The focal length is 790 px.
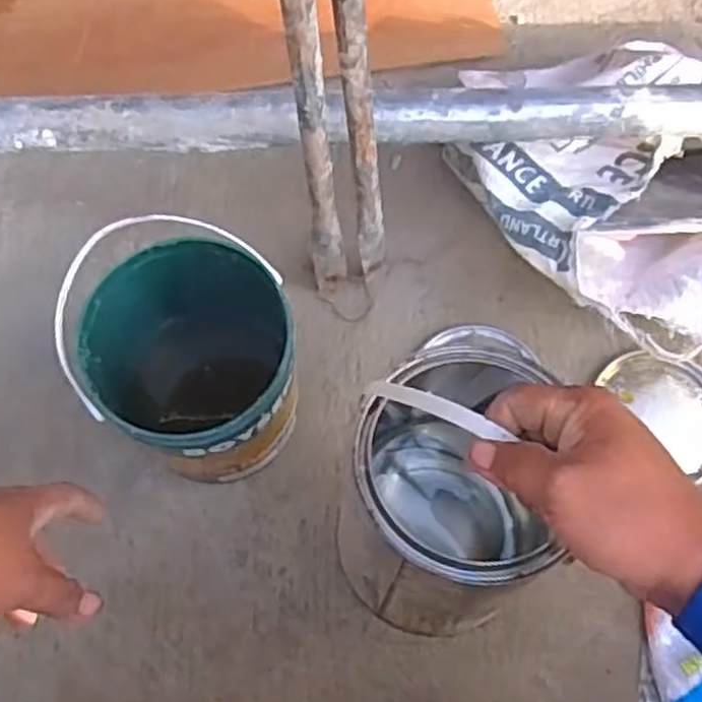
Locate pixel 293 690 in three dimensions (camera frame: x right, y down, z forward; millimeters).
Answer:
(-54, 317, 739)

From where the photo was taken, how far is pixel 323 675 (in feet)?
2.447

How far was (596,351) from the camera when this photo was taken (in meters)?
0.857

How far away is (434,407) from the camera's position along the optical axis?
443mm

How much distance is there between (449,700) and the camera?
0.741 meters

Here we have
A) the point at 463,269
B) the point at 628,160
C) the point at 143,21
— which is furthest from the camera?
the point at 143,21

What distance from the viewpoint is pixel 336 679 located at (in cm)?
74.6

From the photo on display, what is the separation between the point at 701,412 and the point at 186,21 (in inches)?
29.94

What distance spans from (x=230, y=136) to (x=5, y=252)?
1.065 ft

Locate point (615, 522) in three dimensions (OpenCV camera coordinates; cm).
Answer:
(11.8, 7.7, 35.2)

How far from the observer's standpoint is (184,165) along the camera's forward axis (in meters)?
0.899

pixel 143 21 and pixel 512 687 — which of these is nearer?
pixel 512 687

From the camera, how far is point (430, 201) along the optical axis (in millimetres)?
918

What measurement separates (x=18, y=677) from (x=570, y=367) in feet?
2.051

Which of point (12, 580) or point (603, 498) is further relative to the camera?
point (12, 580)

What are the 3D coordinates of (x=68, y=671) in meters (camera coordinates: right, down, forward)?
(-0.261, 0.296, 0.735)

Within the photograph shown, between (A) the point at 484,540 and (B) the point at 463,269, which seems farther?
(B) the point at 463,269

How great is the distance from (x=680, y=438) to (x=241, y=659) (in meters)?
0.500

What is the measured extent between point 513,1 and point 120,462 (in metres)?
0.737

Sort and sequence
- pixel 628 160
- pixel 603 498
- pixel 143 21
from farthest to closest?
pixel 143 21 > pixel 628 160 > pixel 603 498

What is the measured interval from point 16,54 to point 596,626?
918 millimetres

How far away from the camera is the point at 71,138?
695mm

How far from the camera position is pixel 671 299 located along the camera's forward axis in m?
0.831
